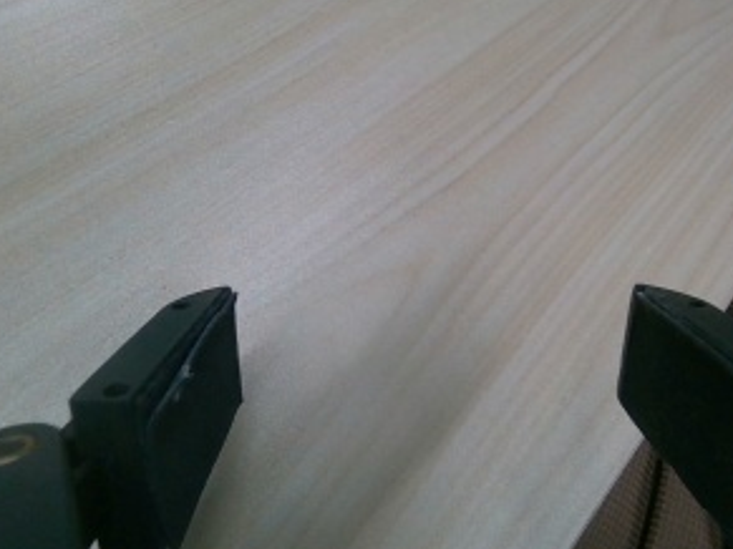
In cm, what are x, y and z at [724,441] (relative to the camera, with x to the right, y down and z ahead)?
(4.9, 2.3, 7.3)

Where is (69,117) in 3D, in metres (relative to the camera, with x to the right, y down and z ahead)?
(-0.072, -0.038, 0.135)

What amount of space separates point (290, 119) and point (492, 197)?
0.060m

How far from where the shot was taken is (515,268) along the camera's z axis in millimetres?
147

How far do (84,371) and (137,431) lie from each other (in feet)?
0.198

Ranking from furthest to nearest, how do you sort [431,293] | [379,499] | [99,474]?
[431,293], [379,499], [99,474]

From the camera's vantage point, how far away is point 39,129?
132mm

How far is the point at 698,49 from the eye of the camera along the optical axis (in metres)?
0.200

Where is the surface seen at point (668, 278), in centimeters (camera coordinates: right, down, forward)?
(8.8, 0.1, 15.6)

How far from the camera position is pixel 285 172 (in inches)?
5.60

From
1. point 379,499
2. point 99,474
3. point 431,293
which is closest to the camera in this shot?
point 99,474

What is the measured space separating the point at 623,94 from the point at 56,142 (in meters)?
0.170

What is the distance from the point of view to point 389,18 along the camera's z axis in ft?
0.560

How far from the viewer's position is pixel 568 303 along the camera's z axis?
0.146m

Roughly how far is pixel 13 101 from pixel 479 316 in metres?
0.125

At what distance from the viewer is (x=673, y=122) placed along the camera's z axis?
181mm

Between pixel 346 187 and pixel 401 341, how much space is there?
1.70 inches

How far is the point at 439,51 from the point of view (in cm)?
17.0

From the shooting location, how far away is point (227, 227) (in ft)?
0.437

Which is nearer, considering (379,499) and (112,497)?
(112,497)

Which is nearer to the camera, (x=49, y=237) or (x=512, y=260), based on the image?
(x=49, y=237)
